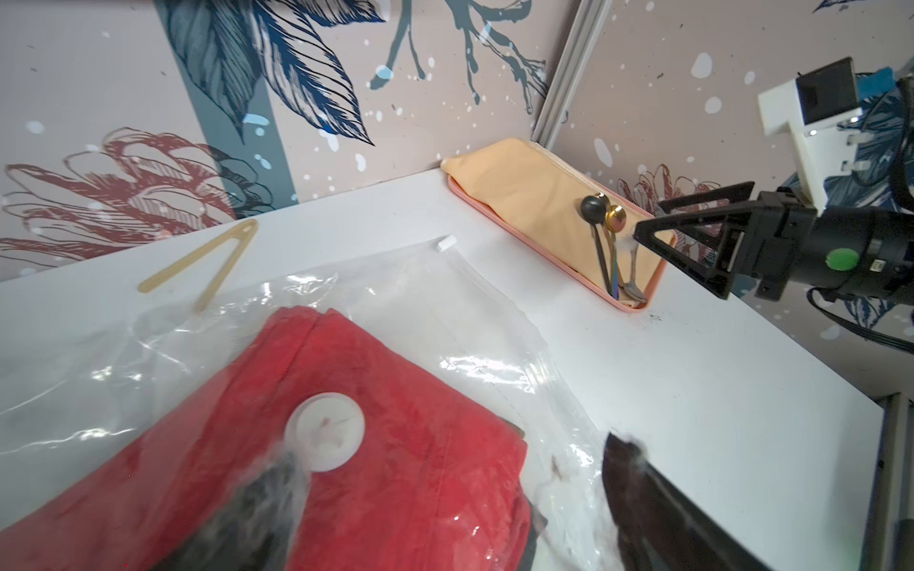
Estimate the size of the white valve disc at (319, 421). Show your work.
Actual size ≈ 5.3 cm
Edges: (303, 402), (350, 458)
Size in pixels = √((350 − 303)² + (458 − 402)²) = 73 px
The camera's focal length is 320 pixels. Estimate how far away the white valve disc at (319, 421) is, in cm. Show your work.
Distance = focal length × actual size ÷ size in pixels = 320 × 5.3 ÷ 73 = 23.2 cm
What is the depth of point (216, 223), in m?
0.454
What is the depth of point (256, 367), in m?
0.257
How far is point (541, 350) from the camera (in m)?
0.400
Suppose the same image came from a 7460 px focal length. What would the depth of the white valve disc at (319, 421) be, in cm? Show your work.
Distance = focal length × actual size ÷ size in pixels = 7460 × 5.3 ÷ 73 = 541.6 cm
